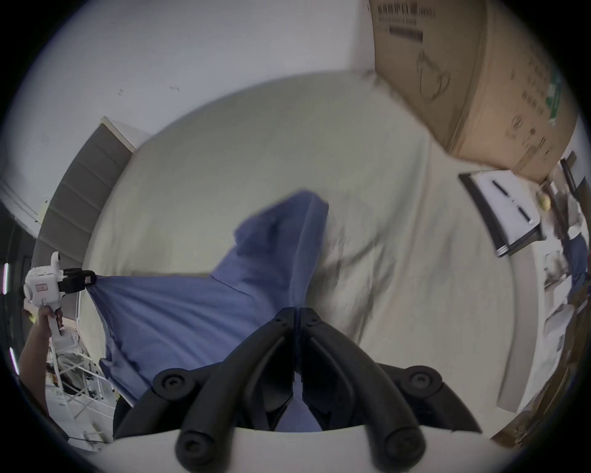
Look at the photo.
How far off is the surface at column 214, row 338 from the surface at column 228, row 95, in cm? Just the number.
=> 90.1
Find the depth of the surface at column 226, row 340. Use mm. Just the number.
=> 196
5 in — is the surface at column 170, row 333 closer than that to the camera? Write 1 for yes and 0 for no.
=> 0
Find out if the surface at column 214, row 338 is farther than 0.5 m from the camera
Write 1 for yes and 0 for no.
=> 0
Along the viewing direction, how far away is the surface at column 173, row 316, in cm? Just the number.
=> 22.2
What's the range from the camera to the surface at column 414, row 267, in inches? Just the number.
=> 7.4
